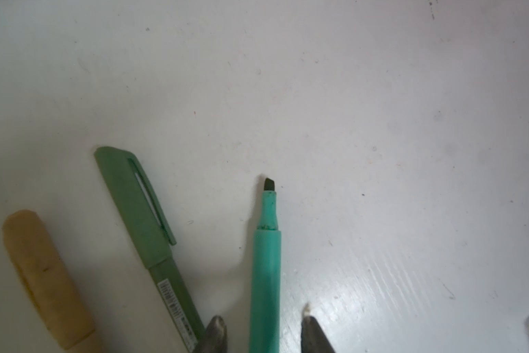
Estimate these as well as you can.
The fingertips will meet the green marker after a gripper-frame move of 0.00 meters to the left, 0.00 meters up and 0.02 meters forward.
